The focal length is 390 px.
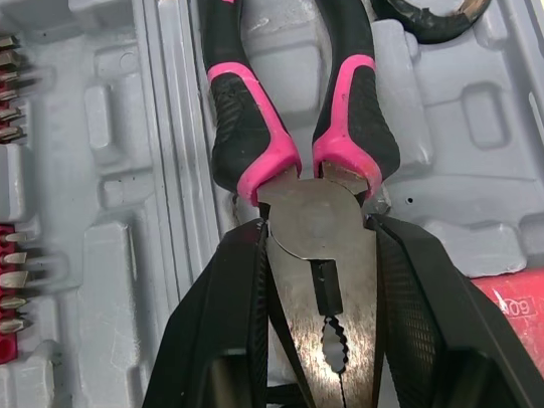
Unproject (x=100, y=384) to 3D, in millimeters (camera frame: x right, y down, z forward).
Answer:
(-55, 58, 129)

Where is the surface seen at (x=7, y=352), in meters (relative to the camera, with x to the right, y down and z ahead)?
(-0.091, 0.051, 0.138)

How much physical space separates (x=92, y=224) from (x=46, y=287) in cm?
2.8

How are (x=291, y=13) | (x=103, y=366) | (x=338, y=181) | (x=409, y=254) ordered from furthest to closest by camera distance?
(x=291, y=13), (x=103, y=366), (x=338, y=181), (x=409, y=254)

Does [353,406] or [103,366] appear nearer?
[353,406]

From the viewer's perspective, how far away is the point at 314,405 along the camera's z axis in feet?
0.247

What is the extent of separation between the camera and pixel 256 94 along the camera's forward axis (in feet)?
0.354

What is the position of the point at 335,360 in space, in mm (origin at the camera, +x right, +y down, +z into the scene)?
(12, 30, 77)

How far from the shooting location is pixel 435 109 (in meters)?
0.137

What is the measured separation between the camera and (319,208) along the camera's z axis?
88 millimetres

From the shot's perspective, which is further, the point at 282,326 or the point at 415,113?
the point at 415,113

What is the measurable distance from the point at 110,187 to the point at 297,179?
0.083 metres

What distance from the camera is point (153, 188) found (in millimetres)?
141

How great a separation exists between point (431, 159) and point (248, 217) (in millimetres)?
65

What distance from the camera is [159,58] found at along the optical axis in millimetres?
141

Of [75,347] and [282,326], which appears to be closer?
[282,326]

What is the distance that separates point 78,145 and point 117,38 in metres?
0.045

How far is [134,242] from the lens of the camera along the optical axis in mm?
136

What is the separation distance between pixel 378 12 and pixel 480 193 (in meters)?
0.075

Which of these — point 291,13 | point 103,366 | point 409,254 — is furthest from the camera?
point 291,13

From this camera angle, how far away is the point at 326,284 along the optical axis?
8.0 centimetres

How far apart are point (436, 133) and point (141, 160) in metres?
0.106

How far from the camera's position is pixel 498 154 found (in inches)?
5.17
